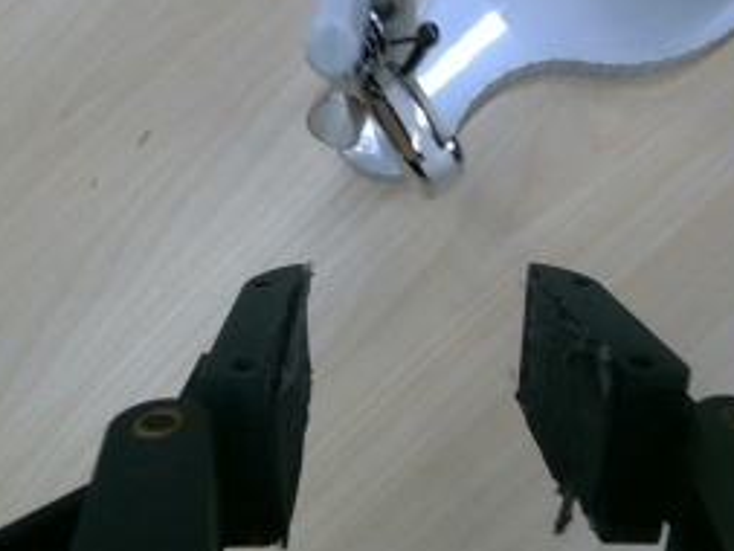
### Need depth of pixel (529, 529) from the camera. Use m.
about 0.289 m

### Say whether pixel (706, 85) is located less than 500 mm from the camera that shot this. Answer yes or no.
yes

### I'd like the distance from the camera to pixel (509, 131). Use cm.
about 29.6 cm

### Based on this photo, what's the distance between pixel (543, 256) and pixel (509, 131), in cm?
about 6.1 cm

